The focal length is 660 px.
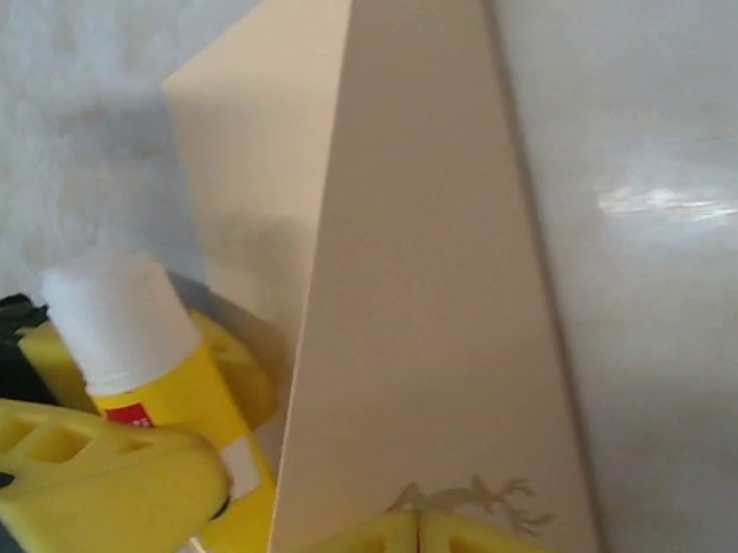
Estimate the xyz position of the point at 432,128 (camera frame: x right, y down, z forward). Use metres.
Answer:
(0.010, -0.023, 0.102)

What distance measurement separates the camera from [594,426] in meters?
0.109

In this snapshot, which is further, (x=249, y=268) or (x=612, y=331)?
(x=249, y=268)

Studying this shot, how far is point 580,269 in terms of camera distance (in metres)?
0.107

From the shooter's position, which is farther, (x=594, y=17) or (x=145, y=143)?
(x=145, y=143)

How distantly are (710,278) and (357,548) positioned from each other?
0.204 ft

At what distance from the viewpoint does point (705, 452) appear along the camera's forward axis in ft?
0.316

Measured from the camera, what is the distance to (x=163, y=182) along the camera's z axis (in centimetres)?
20.5

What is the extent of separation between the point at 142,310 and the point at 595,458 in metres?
0.088

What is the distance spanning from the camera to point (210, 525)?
14.2 cm

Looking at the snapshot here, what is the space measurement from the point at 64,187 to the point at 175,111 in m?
0.093

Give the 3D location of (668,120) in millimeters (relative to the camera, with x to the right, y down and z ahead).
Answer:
(44, -23, 94)

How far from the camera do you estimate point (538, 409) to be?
10.5 cm

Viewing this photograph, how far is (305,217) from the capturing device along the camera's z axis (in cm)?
15.7

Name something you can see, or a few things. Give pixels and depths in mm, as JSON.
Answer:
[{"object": "glue stick", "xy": [142, 338], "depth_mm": 130}]

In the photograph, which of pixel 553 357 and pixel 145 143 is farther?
pixel 145 143

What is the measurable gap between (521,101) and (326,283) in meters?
0.046

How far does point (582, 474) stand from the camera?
0.109 meters
